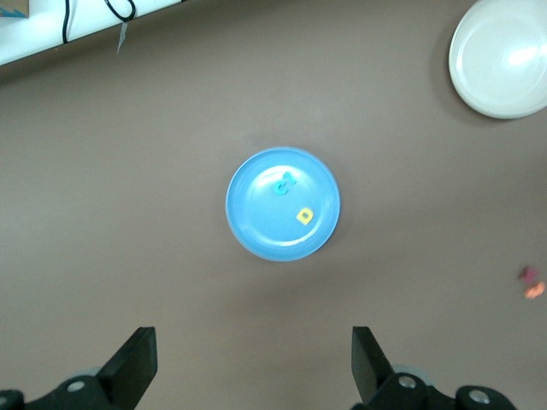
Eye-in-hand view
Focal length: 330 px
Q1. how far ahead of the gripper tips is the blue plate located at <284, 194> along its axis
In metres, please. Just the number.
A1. 0.431

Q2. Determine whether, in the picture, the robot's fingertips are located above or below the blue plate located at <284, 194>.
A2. Below

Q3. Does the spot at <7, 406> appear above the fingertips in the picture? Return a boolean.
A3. False

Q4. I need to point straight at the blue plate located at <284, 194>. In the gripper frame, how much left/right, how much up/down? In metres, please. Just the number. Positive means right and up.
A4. (0.024, 0.050)

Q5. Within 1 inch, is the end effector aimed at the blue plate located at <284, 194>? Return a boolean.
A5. False

